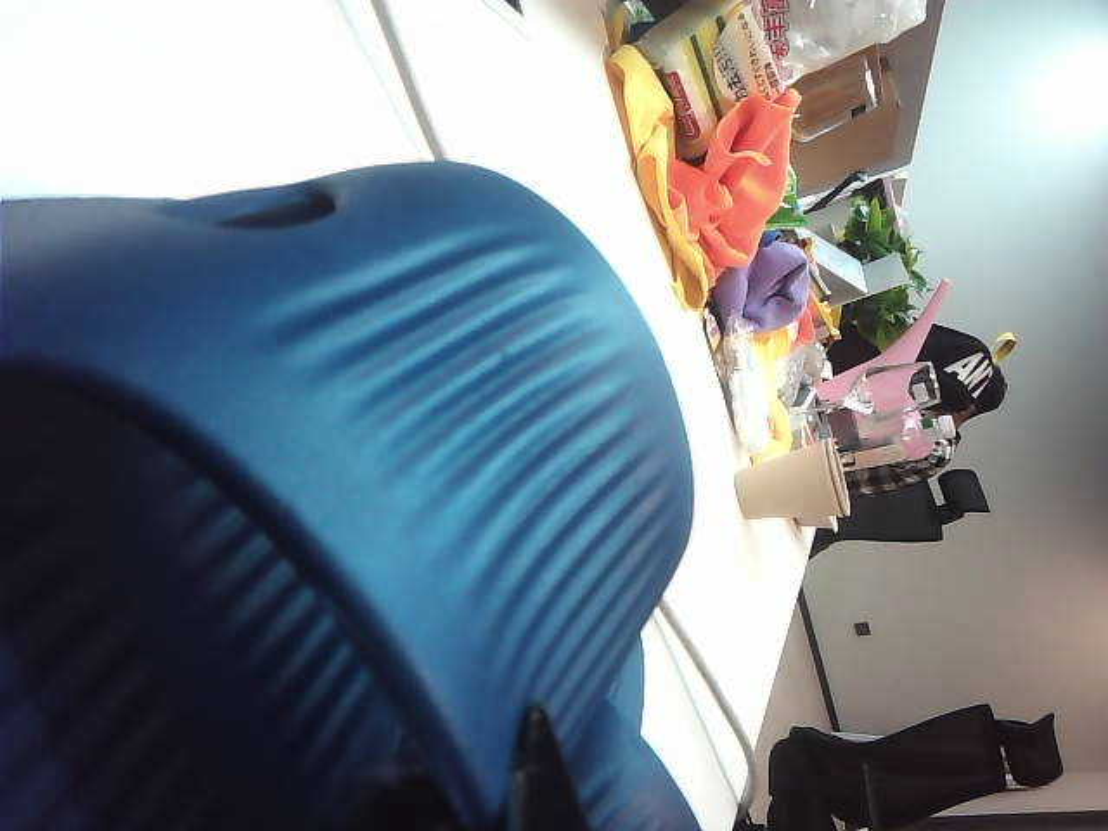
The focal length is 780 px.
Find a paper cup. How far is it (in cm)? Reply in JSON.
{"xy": [802, 483], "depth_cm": 77.0}
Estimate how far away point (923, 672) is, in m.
4.265
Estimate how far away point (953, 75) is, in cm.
334.4
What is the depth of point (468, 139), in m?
0.400
